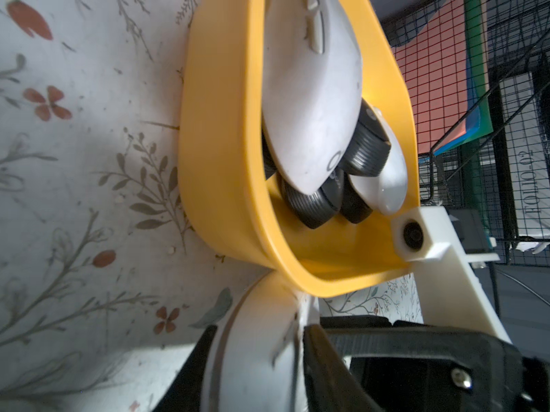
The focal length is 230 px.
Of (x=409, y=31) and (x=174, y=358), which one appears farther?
(x=409, y=31)

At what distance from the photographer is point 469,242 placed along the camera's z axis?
6.10 inches

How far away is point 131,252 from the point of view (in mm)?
94

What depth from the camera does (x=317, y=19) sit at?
87 millimetres

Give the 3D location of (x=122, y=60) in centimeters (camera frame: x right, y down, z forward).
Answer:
(-6.6, -5.9, 9.6)

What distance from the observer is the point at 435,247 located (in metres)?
0.153

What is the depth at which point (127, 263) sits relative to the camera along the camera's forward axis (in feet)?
0.305

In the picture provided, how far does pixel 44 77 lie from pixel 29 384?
0.315 feet

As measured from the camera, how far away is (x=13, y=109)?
2.74 inches

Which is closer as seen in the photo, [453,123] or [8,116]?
[8,116]

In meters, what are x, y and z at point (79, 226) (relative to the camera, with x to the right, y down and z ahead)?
(-0.073, 0.007, 0.081)

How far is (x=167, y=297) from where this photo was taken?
0.105 m

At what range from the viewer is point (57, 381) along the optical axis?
74 millimetres

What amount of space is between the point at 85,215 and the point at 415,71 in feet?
1.382

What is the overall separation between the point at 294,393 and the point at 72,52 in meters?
0.144

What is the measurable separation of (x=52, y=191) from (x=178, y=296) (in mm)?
64

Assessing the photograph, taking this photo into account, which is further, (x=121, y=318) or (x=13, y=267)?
(x=121, y=318)

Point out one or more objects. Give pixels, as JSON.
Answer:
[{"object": "white mouse", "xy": [253, 339]}]
